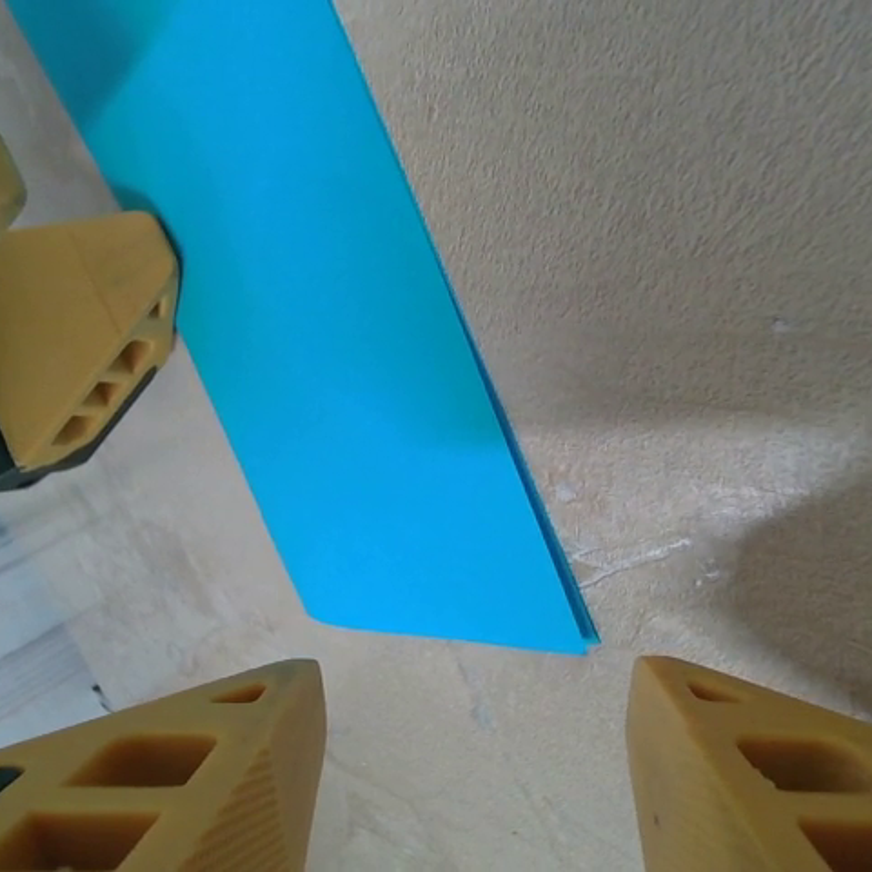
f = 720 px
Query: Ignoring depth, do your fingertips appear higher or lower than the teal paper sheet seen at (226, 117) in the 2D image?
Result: lower
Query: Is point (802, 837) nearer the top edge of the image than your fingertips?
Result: no
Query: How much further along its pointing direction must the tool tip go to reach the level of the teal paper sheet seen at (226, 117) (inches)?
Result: 2.6 inches
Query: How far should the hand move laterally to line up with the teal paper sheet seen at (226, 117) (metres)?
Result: left: 0.045 metres
